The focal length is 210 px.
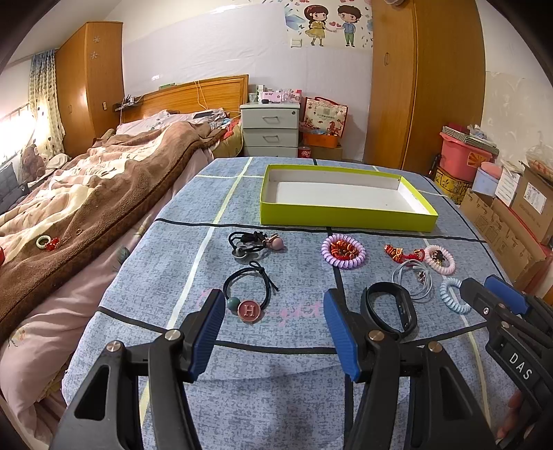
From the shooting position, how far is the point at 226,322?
17.3 centimetres

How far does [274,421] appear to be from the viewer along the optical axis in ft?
0.349

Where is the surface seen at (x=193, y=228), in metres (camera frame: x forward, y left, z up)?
(0.276, 0.109, 0.014)

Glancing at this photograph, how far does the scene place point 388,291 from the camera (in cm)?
19.2

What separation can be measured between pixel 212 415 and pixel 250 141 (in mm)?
1471

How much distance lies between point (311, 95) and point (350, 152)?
2.045ft

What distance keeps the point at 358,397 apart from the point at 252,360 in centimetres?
8.8

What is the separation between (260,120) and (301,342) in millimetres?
1384

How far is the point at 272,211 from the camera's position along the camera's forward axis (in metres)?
0.268

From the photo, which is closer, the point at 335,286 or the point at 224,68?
the point at 335,286

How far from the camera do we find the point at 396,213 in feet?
0.838

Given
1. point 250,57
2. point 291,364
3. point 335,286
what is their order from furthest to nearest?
point 250,57
point 335,286
point 291,364

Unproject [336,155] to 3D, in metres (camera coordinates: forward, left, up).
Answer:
(1.578, -0.510, 0.668)

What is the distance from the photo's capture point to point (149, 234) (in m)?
0.257

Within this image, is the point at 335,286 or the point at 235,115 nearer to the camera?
the point at 335,286

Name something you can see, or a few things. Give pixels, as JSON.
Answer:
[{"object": "H-charm hair tie", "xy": [250, 310]}]

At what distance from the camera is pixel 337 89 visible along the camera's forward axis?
1.398 meters

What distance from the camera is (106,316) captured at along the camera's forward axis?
0.515ft
